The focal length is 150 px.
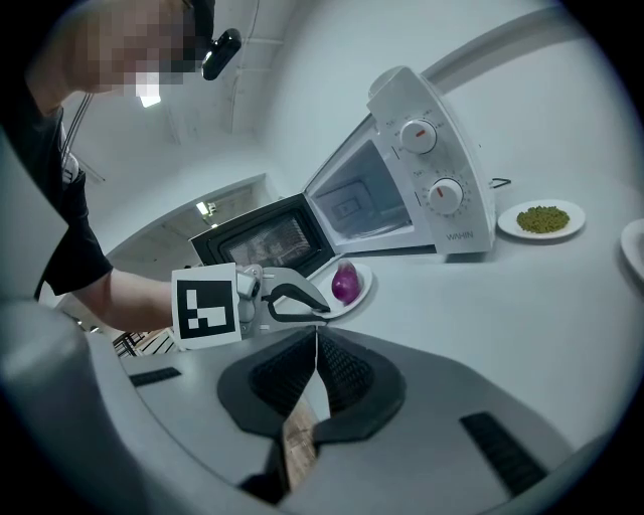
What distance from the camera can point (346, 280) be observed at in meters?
0.24

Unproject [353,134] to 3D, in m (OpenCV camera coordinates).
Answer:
(0.061, -0.219, 0.231)

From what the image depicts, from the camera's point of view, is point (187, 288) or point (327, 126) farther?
point (327, 126)

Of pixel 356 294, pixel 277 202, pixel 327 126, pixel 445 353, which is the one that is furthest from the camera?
pixel 327 126

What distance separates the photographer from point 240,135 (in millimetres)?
2233

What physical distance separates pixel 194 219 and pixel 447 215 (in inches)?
211.76

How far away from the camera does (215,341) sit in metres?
0.11

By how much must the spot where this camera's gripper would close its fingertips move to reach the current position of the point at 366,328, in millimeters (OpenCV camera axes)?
(66, 40, 69)

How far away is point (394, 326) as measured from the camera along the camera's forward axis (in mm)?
154

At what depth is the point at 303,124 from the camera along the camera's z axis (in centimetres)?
148.3

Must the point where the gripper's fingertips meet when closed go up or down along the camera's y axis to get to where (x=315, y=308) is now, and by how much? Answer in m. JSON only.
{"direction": "down", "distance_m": 0.029}

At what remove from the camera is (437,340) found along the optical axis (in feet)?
0.35

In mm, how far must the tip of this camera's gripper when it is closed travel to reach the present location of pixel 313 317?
109

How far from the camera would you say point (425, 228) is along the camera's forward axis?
0.23 m

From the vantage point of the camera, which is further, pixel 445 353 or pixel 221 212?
pixel 221 212

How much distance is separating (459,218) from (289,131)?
233.6 centimetres

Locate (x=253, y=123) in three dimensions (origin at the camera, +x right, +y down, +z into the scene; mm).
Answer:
(-1267, -2497, 2217)

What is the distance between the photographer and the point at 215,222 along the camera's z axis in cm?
421.8

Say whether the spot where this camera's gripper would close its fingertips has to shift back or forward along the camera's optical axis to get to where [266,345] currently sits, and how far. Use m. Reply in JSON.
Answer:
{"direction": "back", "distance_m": 0.030}

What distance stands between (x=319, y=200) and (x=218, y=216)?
4.89 metres

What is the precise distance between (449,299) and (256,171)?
9.681 feet

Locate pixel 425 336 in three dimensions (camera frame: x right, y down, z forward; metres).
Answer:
(0.102, 0.080, 0.120)

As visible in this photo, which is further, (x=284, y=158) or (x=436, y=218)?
(x=284, y=158)

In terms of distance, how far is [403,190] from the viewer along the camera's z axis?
0.739ft

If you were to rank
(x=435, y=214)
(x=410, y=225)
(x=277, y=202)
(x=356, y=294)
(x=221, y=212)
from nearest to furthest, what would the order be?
(x=435, y=214) → (x=356, y=294) → (x=410, y=225) → (x=277, y=202) → (x=221, y=212)

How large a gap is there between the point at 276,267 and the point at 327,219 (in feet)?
0.74

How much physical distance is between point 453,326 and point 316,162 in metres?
2.02
